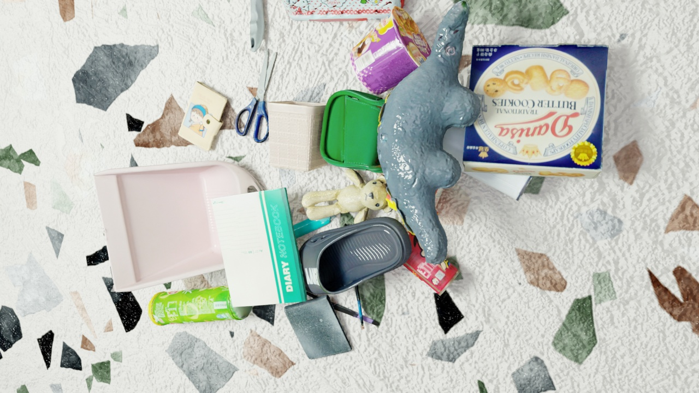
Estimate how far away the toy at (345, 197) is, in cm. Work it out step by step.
Edges: (305, 213), (386, 183)
Real size across the line of sight: about 14.7 cm
Apparent size = sqrt((386 - 305)^2 + (213 - 183)^2) = 86 px
Focal length: about 500 px
Distance = focal length * real size / apparent size = 500 * 14.7 / 86 = 85.5 cm
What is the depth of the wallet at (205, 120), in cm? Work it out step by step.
Edges: (213, 89), (193, 144)
Real size across the line of sight: about 11.3 cm
Apparent size = sqrt((213 - 193)^2 + (144 - 89)^2) = 59 px
Distance = focal length * real size / apparent size = 500 * 11.3 / 59 = 95.8 cm
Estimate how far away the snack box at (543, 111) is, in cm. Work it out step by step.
Edges: (465, 130), (603, 130)
Real size across the line of sight: about 19.3 cm
Apparent size = 603 - 465 = 138 px
Distance = focal length * real size / apparent size = 500 * 19.3 / 138 = 69.9 cm
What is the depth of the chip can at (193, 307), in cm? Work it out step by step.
Edges: (148, 314), (252, 307)
Real size across the line of sight: about 21.0 cm
Apparent size = sqrt((252 - 148)^2 + (314 - 307)^2) = 104 px
Distance = focal length * real size / apparent size = 500 * 21.0 / 104 = 101.0 cm
